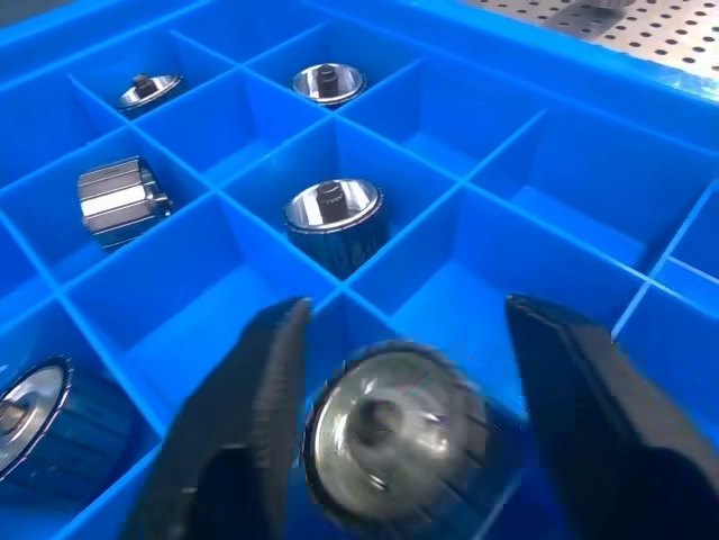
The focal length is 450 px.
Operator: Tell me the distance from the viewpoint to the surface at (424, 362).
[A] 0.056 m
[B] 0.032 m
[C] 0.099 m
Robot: C
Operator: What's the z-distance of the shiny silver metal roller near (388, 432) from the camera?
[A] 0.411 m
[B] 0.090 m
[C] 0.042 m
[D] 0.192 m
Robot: B
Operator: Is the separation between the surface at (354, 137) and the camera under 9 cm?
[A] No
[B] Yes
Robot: A
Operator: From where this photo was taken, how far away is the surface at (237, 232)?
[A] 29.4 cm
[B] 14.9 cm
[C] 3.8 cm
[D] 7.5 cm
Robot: B
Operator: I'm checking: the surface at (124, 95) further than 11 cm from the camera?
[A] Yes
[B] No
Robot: A
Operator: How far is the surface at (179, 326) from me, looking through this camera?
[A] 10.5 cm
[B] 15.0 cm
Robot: B
